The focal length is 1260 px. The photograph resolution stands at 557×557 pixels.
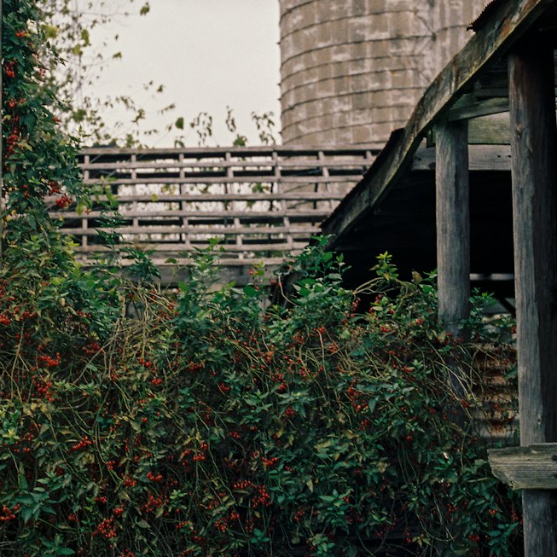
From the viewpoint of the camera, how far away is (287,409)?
745 cm

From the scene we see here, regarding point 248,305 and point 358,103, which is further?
point 358,103

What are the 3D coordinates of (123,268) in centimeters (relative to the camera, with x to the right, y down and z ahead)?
(-104, -7, 844)

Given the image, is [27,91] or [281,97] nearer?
[27,91]

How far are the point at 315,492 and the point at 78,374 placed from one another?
5.16 feet

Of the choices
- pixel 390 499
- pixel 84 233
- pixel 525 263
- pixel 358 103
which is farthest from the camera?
pixel 358 103

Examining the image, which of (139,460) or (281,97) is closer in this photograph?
(139,460)

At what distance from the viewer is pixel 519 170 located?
21.5 ft

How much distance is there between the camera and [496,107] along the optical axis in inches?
296

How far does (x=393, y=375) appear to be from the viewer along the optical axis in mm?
7582

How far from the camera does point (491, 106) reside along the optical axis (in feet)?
24.7

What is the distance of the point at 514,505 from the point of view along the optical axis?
755cm

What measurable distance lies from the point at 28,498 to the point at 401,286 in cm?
265

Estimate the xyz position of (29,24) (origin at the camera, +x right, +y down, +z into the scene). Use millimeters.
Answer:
(-1709, -1744, 8586)

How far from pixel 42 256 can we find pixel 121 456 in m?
1.33

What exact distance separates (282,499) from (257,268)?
1.56m

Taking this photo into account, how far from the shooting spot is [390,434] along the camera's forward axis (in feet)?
24.8

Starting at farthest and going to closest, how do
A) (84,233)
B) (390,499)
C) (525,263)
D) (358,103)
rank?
(358,103) > (84,233) > (390,499) > (525,263)

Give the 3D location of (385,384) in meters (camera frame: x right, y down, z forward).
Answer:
(0.63, 0.63, 7.54)

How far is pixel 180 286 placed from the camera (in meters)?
7.73

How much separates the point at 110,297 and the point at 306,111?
12.1 m

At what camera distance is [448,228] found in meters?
7.95

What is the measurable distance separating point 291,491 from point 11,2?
3.72 metres
